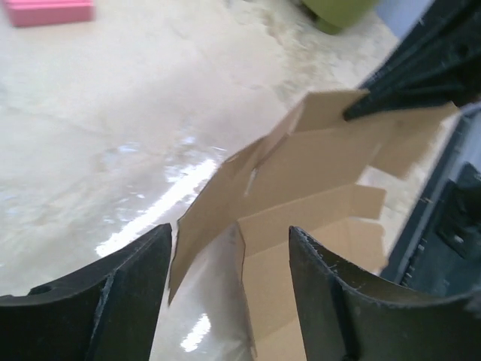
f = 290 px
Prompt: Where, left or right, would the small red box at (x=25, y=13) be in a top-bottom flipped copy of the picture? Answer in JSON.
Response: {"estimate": "left"}

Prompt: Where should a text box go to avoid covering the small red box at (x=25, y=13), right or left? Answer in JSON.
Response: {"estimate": "right"}

